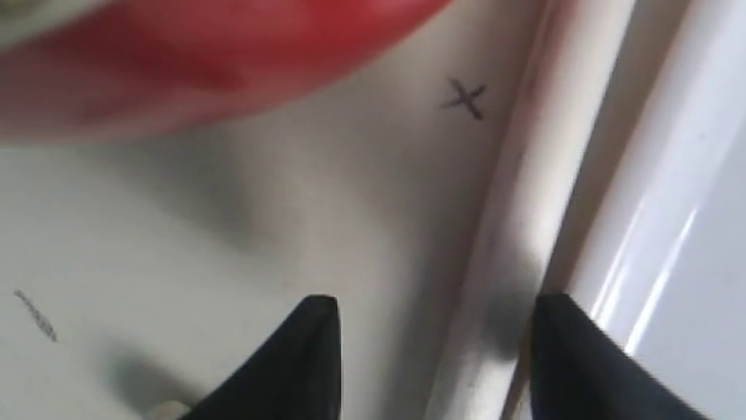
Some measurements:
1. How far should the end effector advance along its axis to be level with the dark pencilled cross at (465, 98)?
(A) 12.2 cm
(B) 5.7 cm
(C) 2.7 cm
C
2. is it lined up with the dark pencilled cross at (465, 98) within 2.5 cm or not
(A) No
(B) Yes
A
